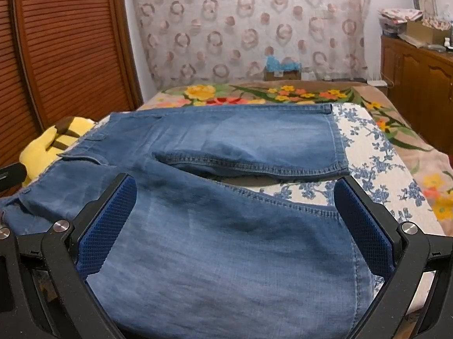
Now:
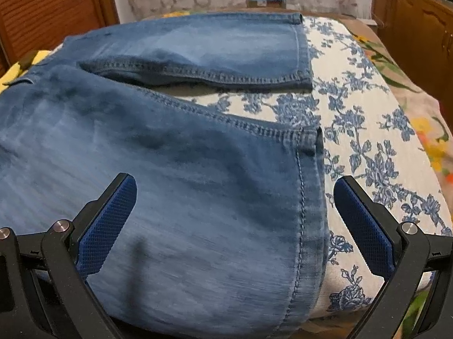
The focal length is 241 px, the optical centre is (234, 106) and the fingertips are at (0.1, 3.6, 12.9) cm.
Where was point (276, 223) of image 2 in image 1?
[340, 271]
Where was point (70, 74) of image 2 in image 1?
[156, 168]
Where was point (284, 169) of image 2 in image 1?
[341, 237]
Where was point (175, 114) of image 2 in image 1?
[262, 206]
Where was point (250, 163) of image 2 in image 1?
[321, 236]
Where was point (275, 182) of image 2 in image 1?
[337, 246]
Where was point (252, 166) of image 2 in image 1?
[322, 237]
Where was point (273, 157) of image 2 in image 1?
[333, 230]
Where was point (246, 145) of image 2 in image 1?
[316, 225]
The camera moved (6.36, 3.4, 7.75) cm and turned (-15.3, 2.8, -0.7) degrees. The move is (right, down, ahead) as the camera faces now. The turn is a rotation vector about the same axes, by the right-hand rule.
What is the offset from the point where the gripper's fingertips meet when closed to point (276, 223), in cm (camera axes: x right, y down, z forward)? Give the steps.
Match in image 1: (340, 271)
Lens distortion: too large to triangulate
Estimated depth ≈ 13.3 cm
Right of the camera ≈ 2.5 cm
Down from the camera ≈ 7.1 cm
From the fingertips = (right, down, depth) - fingertips = (2.5, 7.1, 13.3) - (0.1, 3.6, 12.9) = (2.4, 3.5, 0.4) cm
Between the fingers? no
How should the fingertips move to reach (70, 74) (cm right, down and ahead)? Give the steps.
Match in image 1: (156, 168)
Lens distortion: too large to triangulate
Estimated depth ≈ 22.1 cm
Right of the camera ≈ -18.4 cm
Down from the camera ≈ -3.6 cm
From the fingertips = (right, down, depth) - fingertips = (-18.4, -3.6, 22.1) - (0.1, 3.6, 12.9) = (-18.5, -7.2, 9.2) cm
Between the fingers? no
